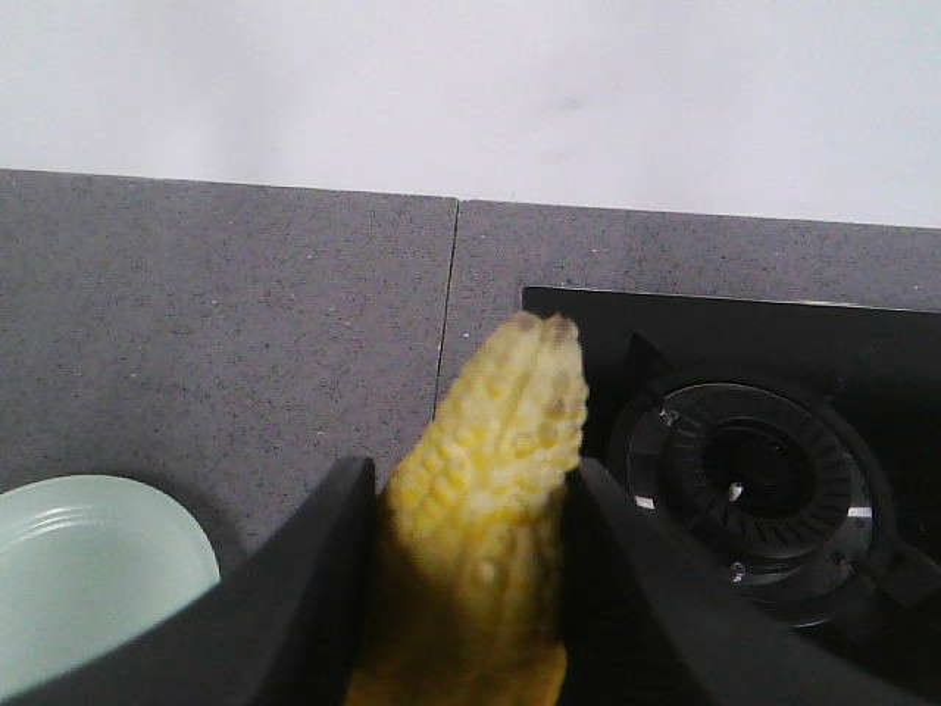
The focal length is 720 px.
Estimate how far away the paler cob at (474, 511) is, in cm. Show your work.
True span ≈ 2.8 cm
Opposite edges: (379, 504), (561, 518)
Span in the image = √((561 − 379)² + (518 − 504)²) = 183 px
Depth = focal length × true span ÷ span in the image = 720 × 2.8 ÷ 183 = 11.0 cm
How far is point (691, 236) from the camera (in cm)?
63.7
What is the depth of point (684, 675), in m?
0.063
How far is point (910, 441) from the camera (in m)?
0.503
